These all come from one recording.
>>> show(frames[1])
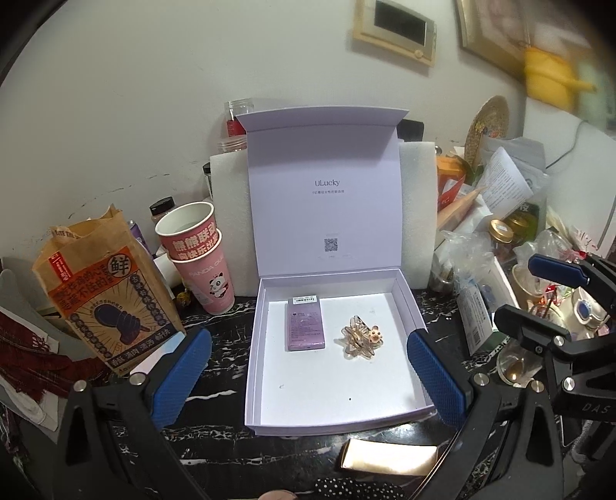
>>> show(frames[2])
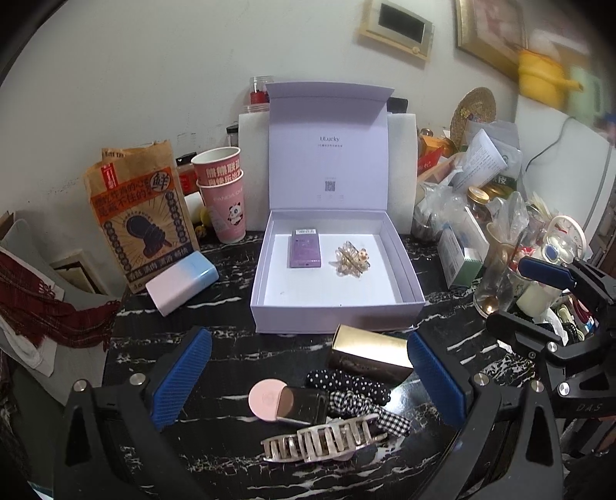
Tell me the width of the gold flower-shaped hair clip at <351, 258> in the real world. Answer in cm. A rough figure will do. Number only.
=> 5
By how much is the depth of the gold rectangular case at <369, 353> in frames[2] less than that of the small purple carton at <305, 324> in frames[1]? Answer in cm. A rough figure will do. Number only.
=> 10
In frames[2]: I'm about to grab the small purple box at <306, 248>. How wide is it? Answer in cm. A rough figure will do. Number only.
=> 5
